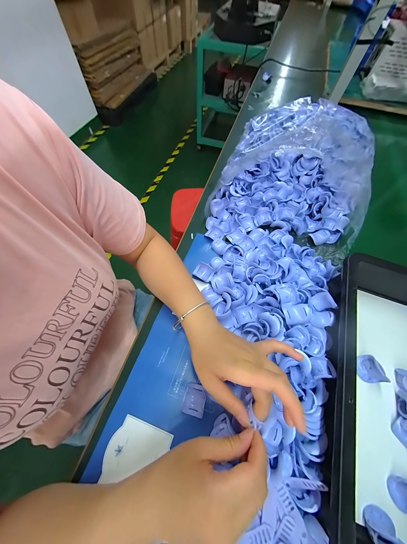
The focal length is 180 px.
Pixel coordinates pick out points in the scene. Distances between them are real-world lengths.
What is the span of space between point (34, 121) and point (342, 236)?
1.655 feet

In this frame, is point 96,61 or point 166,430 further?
point 96,61

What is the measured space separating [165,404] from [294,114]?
25.54 inches

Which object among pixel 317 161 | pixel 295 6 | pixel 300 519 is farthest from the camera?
pixel 295 6

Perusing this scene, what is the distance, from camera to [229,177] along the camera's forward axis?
44.4 cm

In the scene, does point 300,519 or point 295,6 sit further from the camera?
point 295,6

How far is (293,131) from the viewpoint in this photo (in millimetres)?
435

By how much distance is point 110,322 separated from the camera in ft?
1.205

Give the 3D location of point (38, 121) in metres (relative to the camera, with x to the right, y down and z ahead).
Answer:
(-0.144, -0.132, 0.161)

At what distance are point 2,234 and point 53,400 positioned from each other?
176mm

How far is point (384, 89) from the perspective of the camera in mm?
651

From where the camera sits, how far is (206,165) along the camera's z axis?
1731 millimetres

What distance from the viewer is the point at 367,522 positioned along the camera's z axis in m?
0.208

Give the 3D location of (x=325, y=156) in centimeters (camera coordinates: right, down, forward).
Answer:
(28.3, -26.8, 42.6)

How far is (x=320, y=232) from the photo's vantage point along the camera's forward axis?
400mm

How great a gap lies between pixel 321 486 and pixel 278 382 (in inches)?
5.90

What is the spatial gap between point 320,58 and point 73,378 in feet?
5.589

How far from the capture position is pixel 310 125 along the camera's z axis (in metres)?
0.426

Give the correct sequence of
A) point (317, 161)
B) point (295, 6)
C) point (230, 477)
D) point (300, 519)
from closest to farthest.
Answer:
point (230, 477), point (300, 519), point (317, 161), point (295, 6)

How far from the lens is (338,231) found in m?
0.396

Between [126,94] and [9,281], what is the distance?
108.97 inches

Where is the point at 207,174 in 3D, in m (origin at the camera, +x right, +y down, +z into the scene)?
(0.040, -0.891, 1.675)

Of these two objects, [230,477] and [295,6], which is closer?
[230,477]
